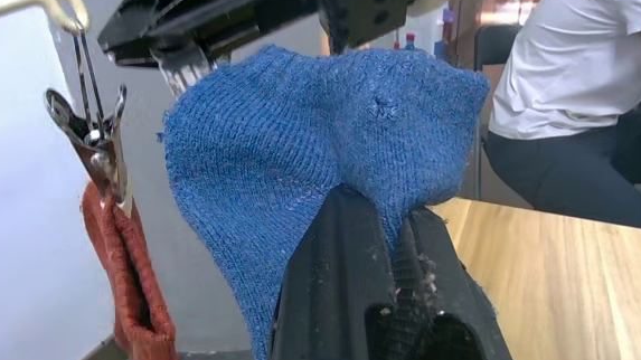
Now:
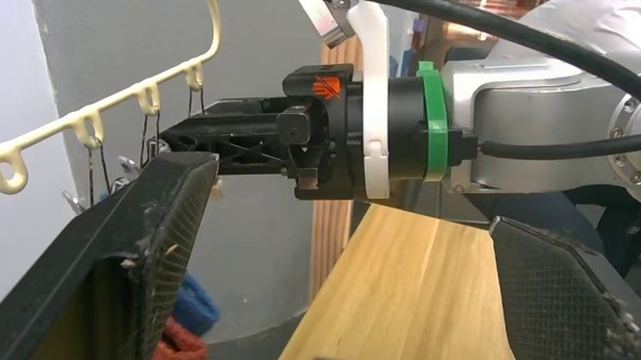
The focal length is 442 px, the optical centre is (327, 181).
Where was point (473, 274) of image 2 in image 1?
[507, 261]
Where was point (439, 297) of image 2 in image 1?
hidden
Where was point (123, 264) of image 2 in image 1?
on the gripper
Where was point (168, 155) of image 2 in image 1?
on the gripper
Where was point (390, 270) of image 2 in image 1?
hidden
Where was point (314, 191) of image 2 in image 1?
moved
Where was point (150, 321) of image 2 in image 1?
on the gripper
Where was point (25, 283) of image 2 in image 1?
on the gripper
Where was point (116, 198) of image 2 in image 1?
on the gripper
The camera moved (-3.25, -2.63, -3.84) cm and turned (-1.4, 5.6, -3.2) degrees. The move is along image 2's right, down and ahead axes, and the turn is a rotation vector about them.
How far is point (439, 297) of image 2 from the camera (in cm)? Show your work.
In image 1: hidden, so can't triangulate
Depth by eye ~ 46.0 cm
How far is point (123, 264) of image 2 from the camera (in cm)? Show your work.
In image 1: it moves with the camera, so can't triangulate
Depth by eye ~ 6.2 cm
